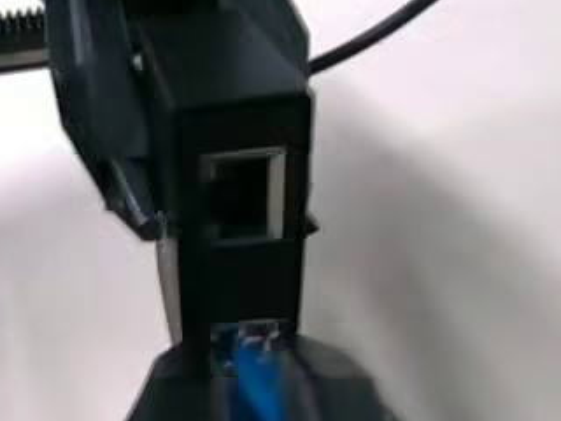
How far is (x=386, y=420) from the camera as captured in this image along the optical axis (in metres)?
0.072

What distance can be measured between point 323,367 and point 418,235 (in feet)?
0.639

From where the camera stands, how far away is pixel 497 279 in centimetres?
24.5

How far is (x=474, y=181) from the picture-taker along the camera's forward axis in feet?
0.924

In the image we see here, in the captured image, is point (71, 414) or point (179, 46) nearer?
point (179, 46)

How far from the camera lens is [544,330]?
0.228 metres

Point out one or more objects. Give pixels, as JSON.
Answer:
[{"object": "blue Ethernet cable", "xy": [256, 399]}]

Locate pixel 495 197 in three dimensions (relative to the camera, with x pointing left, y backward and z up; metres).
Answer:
(-0.079, -0.274, 0.004)

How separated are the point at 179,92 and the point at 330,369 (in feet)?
0.132

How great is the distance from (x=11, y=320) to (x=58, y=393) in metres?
0.057

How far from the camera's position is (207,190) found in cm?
9.3

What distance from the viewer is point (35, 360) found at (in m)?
0.274

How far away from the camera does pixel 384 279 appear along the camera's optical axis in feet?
0.837

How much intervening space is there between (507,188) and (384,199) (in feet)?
0.146

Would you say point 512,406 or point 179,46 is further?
point 512,406

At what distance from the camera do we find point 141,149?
0.341 ft

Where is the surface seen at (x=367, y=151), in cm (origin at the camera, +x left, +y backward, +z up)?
(-3.6, -30.9, 2.4)
